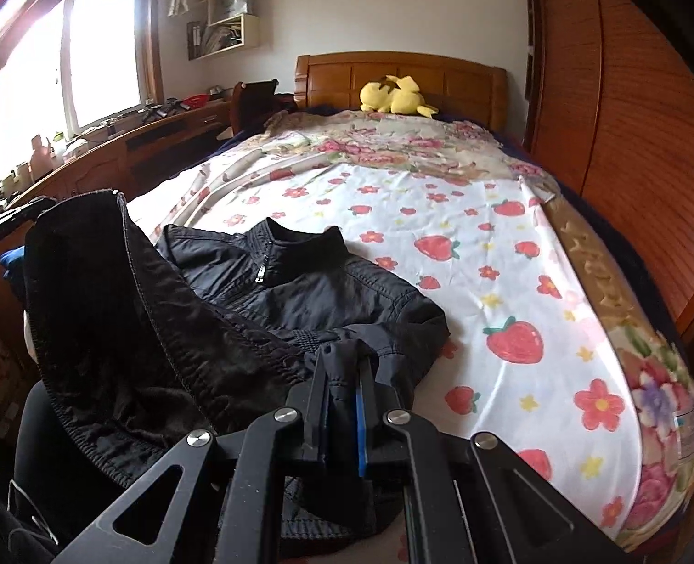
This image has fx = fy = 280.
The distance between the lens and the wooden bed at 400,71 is 143.5 centimetres.
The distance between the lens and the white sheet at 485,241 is 46.0 centimetres.
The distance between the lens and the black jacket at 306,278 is 36.5 centimetres.
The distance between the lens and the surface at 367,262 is 38.5 centimetres.
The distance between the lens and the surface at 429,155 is 93.8 centimetres.
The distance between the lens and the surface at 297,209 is 58.5 centimetres.
